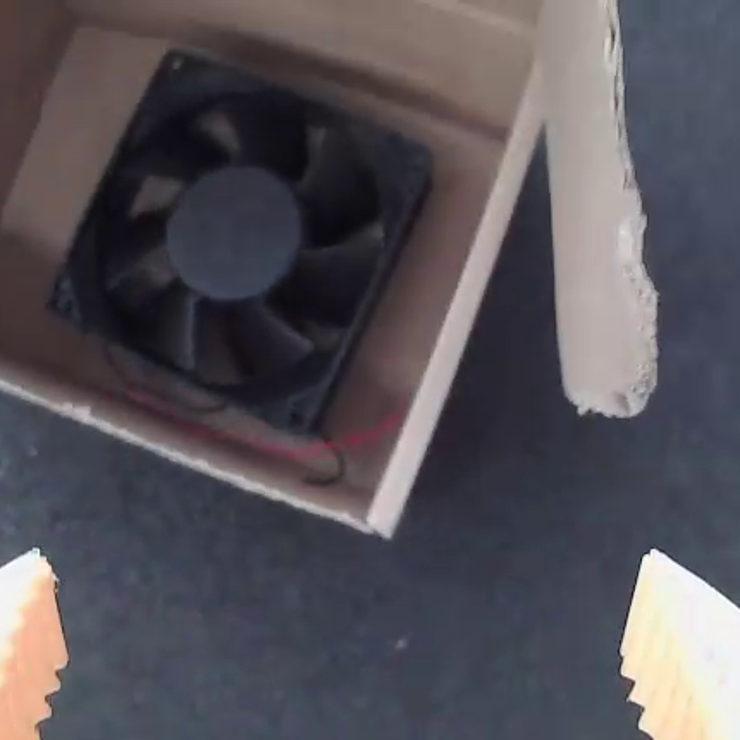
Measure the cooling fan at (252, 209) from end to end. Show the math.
Physical size ≈ 9.4 cm
Opposite edges: (176, 374), (305, 98)
Apparent size = √((305 - 176)² + (374 - 98)²) = 305 px
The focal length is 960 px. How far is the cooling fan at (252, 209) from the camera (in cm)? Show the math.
Depth = focal length · physical size / apparent size = 960 · 9.4 / 305 = 29.6 cm
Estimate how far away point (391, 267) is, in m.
0.29
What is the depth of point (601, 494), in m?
0.30
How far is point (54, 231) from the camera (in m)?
0.31
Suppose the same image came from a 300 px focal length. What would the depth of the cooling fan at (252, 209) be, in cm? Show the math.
Depth = focal length · physical size / apparent size = 300 · 9.4 / 305 = 9.2 cm
